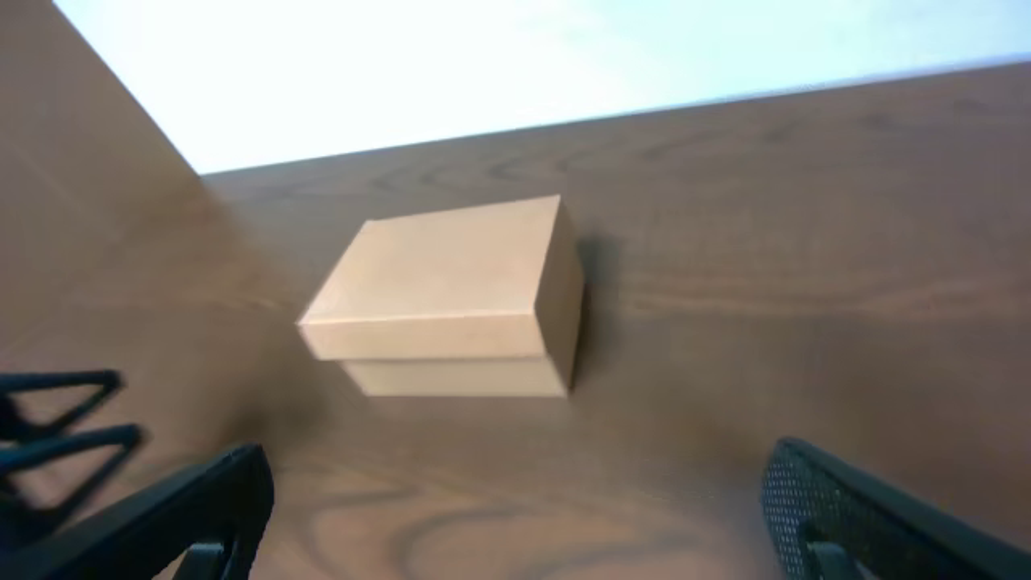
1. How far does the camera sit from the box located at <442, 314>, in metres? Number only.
0.36
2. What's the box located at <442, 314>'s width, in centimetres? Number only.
22
